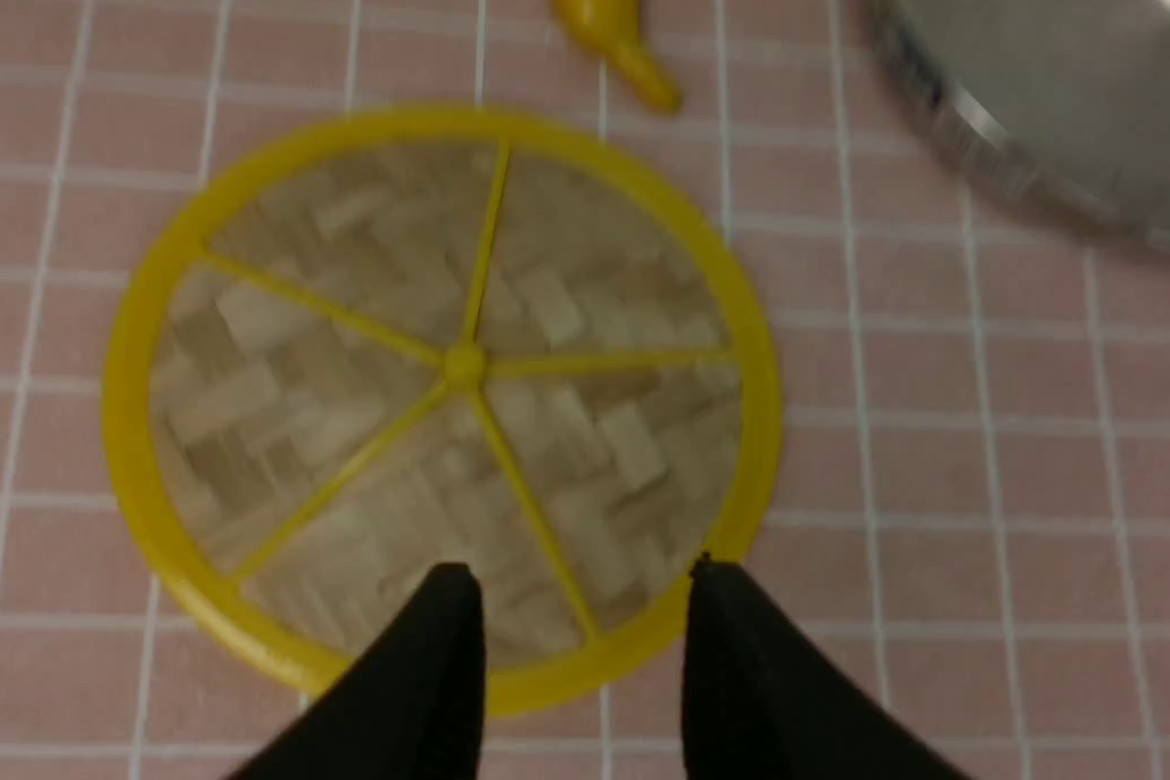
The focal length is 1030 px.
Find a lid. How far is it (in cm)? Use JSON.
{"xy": [345, 415], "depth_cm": 30.6}
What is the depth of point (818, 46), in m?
0.397
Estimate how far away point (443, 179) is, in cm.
33.8
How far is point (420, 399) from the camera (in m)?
0.307
